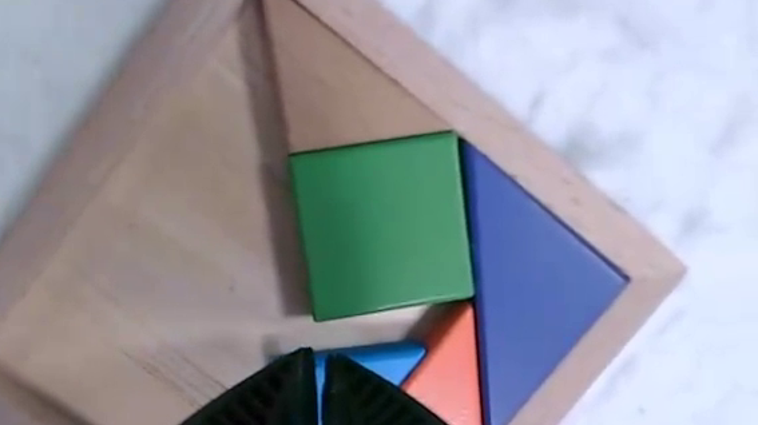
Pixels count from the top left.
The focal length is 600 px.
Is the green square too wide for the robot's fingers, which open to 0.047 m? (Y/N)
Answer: N
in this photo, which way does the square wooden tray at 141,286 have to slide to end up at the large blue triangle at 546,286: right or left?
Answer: right
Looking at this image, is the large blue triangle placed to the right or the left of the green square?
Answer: right
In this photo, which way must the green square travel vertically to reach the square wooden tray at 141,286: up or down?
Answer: down
